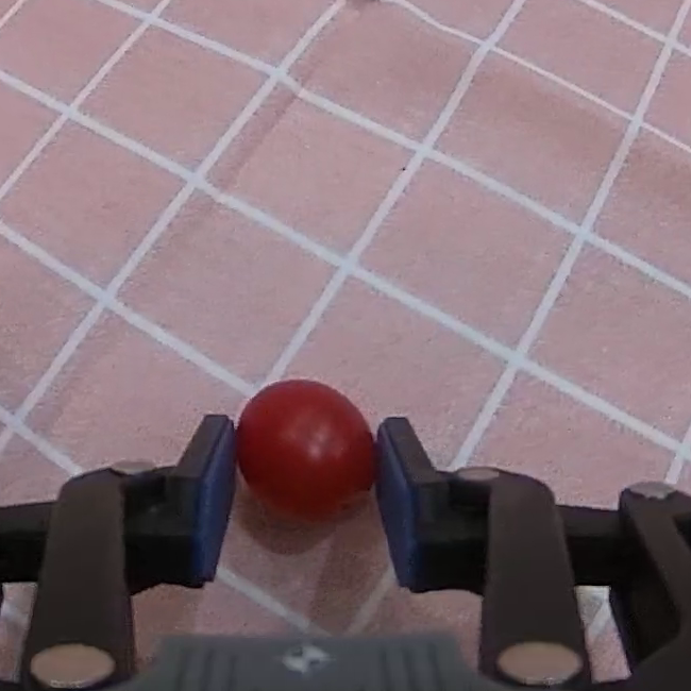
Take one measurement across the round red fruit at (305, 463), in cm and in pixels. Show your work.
True size ≈ 2.7 cm
Endpoints: (305, 380), (305, 522)
Apparent size = 522 - 380 = 142 px
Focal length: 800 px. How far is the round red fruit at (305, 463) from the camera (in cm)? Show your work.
Distance = focal length · true size / apparent size = 800 · 2.7 / 142 = 15.2 cm
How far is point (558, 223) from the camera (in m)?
0.19
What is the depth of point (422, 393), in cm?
17.6
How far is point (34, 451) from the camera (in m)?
0.17
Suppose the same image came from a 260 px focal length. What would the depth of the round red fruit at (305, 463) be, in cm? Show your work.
Distance = focal length · true size / apparent size = 260 · 2.7 / 142 = 4.9 cm
